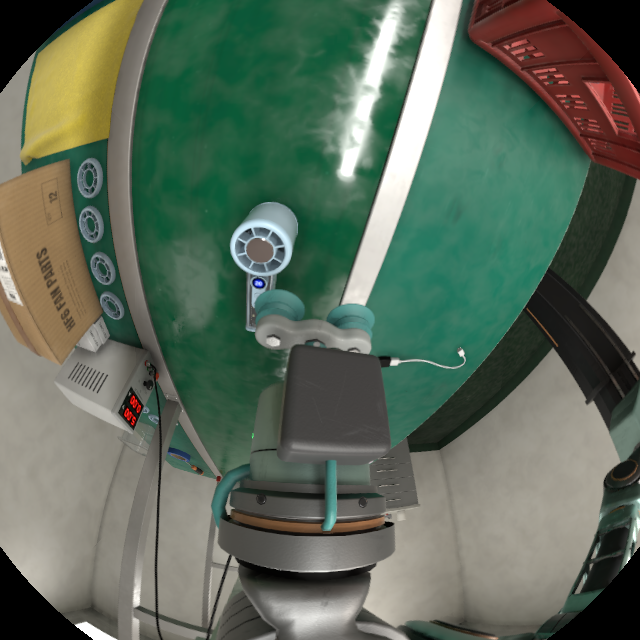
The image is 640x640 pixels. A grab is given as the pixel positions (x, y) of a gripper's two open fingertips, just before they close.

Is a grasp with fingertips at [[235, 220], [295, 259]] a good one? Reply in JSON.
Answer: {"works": true}

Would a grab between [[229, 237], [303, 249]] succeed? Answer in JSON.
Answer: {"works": true}

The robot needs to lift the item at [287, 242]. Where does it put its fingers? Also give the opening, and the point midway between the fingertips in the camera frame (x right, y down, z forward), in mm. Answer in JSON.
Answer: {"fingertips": [[233, 220], [299, 257]], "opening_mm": 82, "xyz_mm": [-56, -85, 233]}

